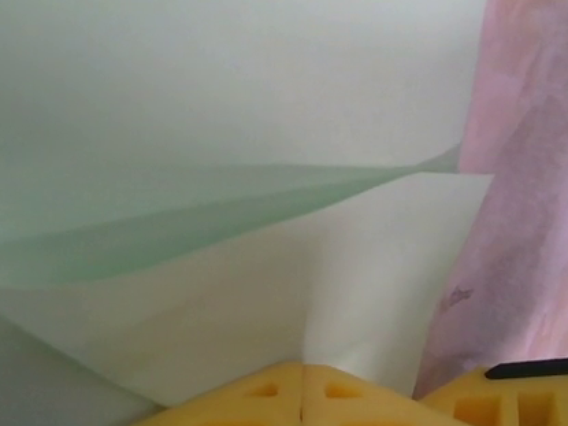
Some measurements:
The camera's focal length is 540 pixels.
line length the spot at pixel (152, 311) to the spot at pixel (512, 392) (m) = 0.073
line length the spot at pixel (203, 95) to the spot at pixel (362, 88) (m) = 0.029
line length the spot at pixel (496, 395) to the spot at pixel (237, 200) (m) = 0.067
